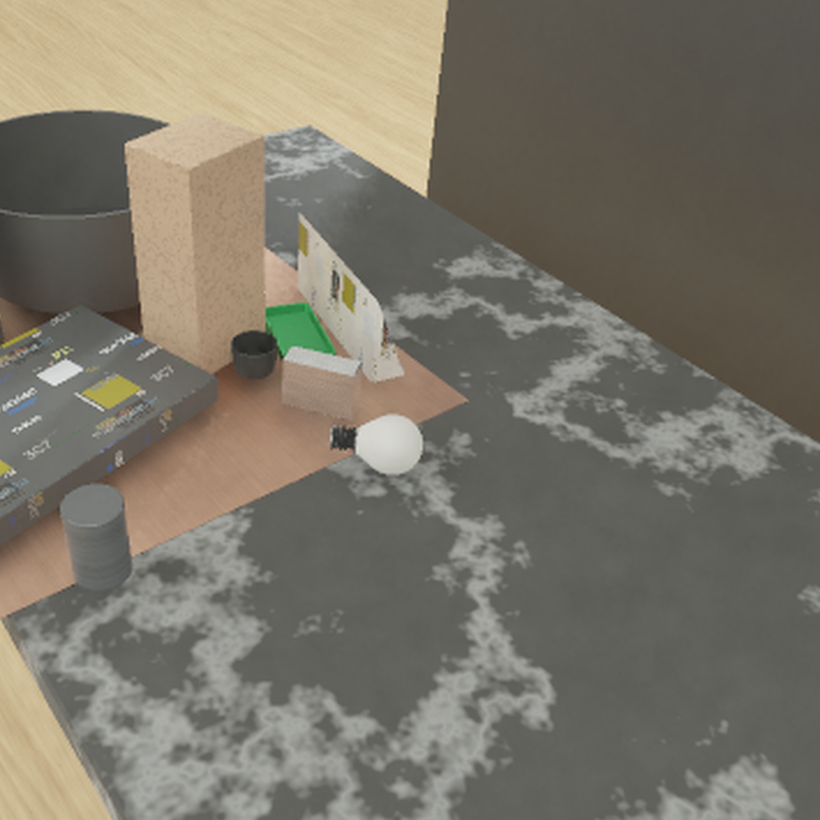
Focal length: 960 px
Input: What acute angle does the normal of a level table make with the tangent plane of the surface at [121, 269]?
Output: 9°.
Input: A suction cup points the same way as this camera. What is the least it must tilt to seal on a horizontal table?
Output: 52°.
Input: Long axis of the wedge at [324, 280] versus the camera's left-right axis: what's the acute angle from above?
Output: 62°.
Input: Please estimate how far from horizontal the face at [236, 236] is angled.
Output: 90°.
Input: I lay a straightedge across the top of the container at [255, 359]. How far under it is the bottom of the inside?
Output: 0.7 inches.
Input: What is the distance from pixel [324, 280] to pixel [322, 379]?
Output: 4.6 inches.
